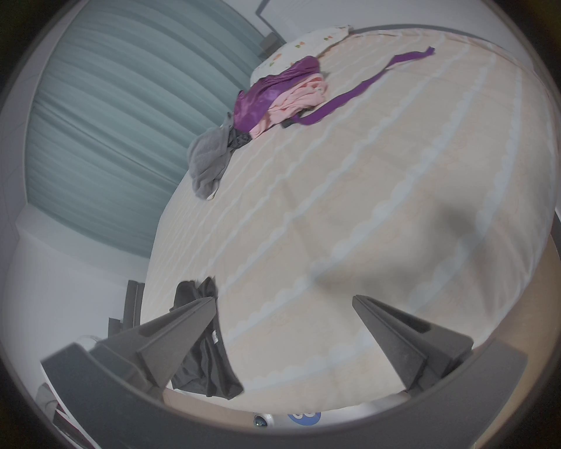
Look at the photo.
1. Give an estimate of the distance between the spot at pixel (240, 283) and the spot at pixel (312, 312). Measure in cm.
12.3 cm
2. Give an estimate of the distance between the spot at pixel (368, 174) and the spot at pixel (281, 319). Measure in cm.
18.6 cm
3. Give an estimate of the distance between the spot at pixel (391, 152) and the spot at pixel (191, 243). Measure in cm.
49.1 cm
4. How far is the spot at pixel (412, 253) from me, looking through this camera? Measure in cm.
9.8 cm
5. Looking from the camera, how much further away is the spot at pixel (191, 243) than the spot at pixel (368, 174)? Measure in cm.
25.9 cm
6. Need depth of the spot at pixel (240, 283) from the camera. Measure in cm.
21.5 cm
